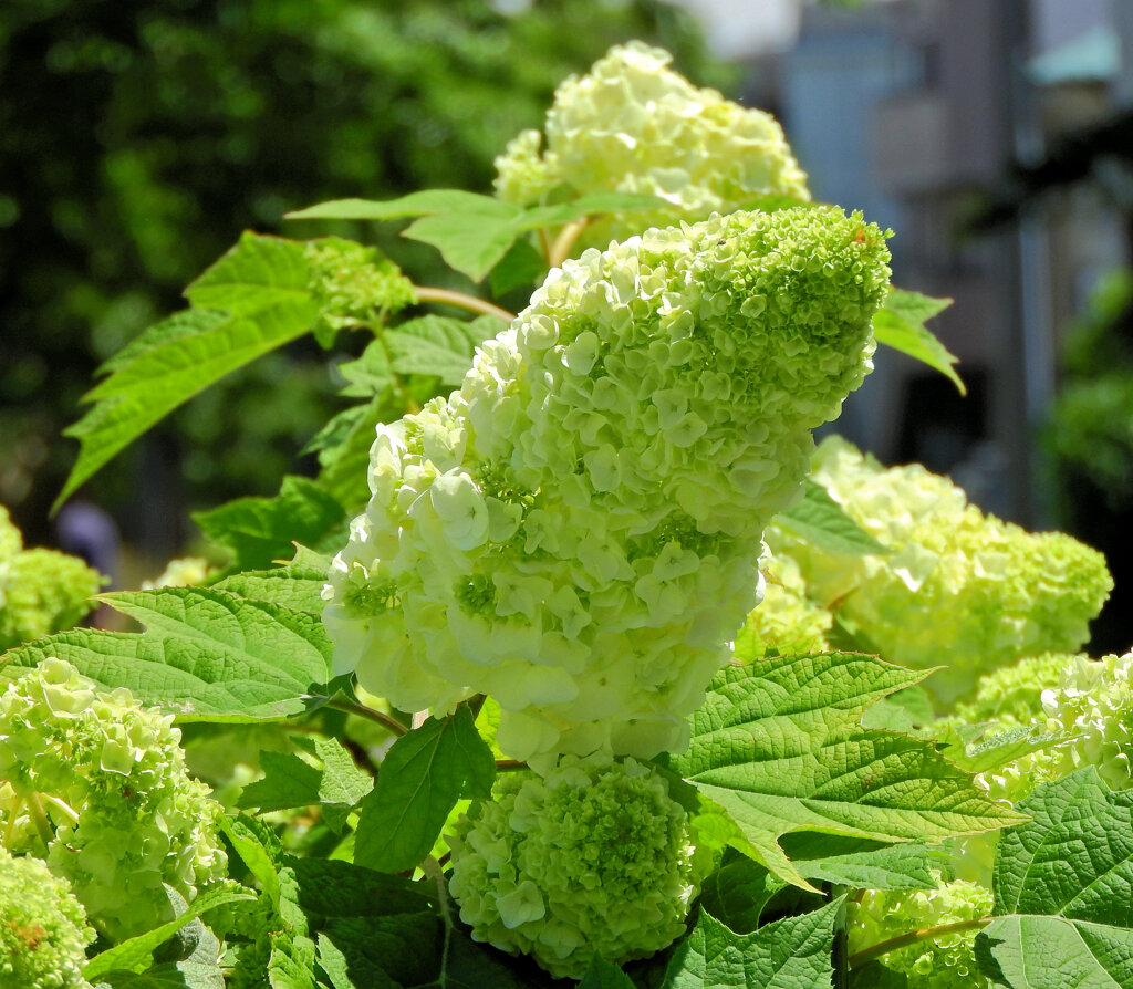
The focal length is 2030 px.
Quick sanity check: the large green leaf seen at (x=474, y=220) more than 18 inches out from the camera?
yes
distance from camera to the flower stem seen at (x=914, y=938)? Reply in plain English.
I'd say 32.8 inches.
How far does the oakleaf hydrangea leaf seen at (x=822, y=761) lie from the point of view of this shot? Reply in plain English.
32.4 inches from the camera.
